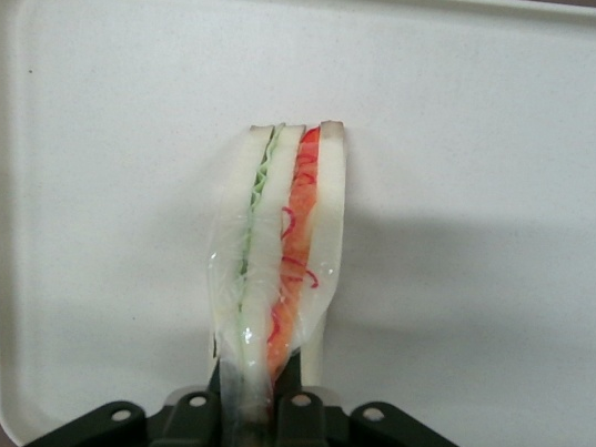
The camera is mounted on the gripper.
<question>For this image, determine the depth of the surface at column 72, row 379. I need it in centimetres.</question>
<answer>24.4 cm or so.</answer>
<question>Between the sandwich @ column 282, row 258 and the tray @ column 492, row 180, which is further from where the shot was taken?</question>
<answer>The tray is further away.</answer>
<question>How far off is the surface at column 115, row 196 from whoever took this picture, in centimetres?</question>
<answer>Roughly 22.4 cm from the viewpoint.</answer>
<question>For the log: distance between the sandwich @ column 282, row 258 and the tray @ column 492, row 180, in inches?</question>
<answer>approx 5.0 in</answer>
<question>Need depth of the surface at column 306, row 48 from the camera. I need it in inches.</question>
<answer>Approximately 8.2 in.</answer>
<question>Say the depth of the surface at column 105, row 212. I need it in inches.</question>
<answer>Approximately 8.9 in.</answer>
